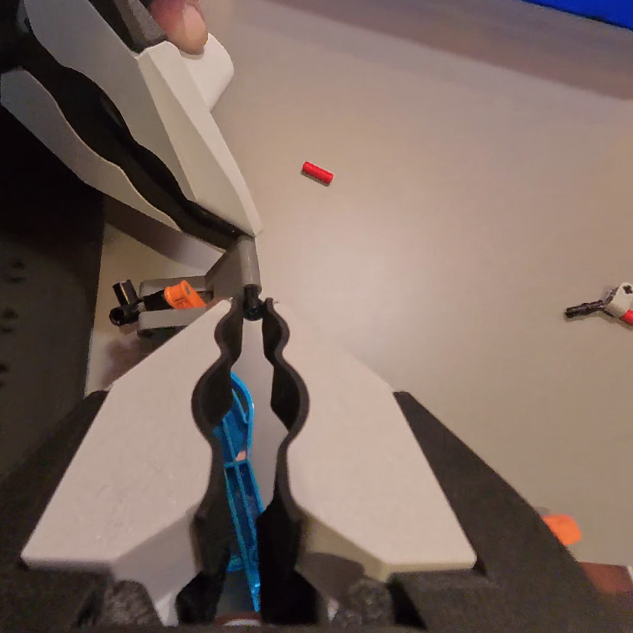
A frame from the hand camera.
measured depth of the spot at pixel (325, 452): 3 inches
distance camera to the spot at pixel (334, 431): 3 inches
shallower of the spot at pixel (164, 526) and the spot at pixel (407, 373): The spot at pixel (164, 526)
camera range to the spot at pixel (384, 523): 3 inches
